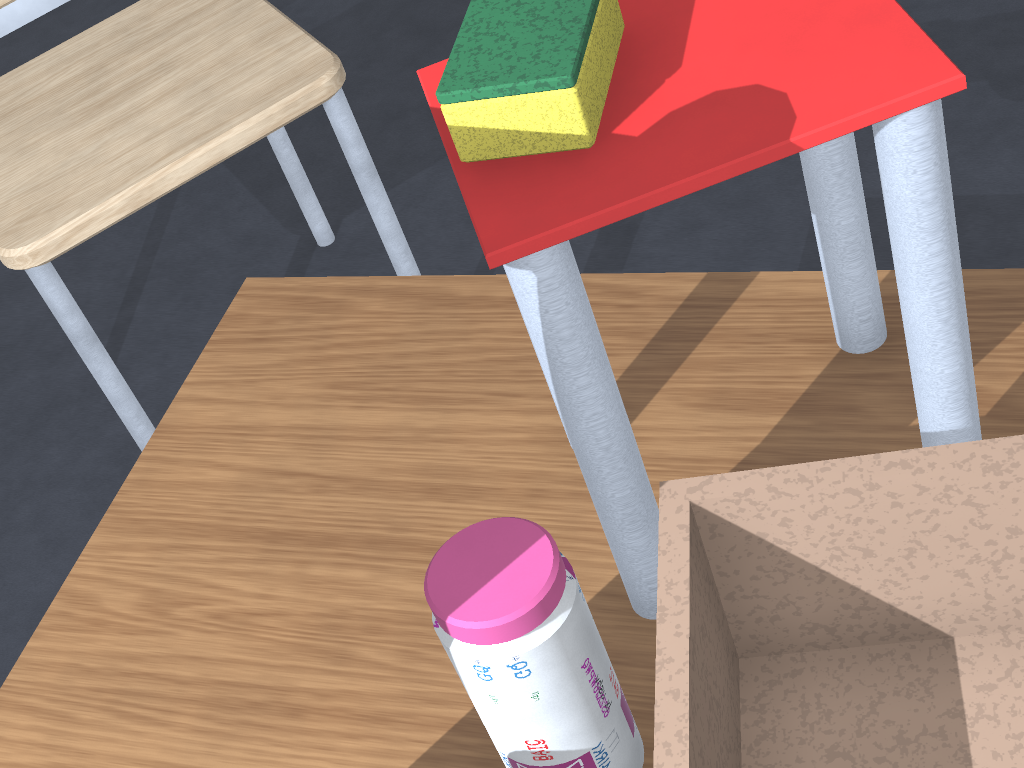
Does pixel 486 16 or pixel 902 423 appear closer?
pixel 486 16

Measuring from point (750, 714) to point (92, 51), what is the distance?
150.6 centimetres

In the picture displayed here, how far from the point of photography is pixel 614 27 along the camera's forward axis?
0.698 meters

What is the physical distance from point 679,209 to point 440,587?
5.171ft

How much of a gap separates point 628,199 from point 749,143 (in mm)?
54

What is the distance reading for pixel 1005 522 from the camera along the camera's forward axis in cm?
67.4

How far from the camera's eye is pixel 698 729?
2.033 feet

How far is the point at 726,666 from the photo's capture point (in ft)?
2.347

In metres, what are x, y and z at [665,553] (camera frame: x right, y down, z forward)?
(0.065, 0.072, 0.664)

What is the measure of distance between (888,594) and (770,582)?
0.054 m

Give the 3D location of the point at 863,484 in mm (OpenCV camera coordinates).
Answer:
(149, 43, 665)

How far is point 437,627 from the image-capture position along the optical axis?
0.653m

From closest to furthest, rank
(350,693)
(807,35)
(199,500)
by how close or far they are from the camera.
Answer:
(807,35), (350,693), (199,500)

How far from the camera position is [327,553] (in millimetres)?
892

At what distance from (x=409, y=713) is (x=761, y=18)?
0.380 m

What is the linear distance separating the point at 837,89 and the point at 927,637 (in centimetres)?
26.4

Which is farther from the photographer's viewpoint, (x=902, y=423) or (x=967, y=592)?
(x=902, y=423)

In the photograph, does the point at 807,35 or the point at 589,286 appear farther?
the point at 589,286

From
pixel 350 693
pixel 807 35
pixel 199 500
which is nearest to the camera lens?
pixel 807 35

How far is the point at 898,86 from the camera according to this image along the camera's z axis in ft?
2.060

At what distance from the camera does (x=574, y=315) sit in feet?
2.159

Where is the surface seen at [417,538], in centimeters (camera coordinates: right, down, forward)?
(-5.3, 8.7, 88.1)

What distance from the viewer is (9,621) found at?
195.5 cm
